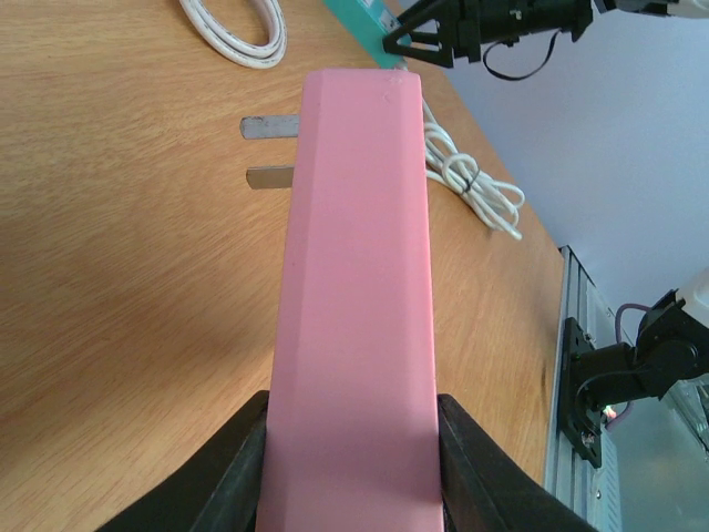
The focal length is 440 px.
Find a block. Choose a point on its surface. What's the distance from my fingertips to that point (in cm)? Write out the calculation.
Where the fingertips would meet: pixel (353, 416), depth ≈ 9.5 cm
Block: pixel (355, 255), depth ≈ 8.8 cm
Forward = object depth - fingertip depth = 8.8 - 9.5 = -0.7 cm
Right of the fingertips ≈ 0.0 cm
Down from the fingertips ≈ -3.5 cm
Distance = sqrt(forward^2 + right^2 + down^2) = sqrt((-0.7)^2 + 0.0^2 + (-3.5)^2) = 3.6 cm
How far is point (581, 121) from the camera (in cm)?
65.0
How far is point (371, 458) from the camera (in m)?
0.073
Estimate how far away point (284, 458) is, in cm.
7.4
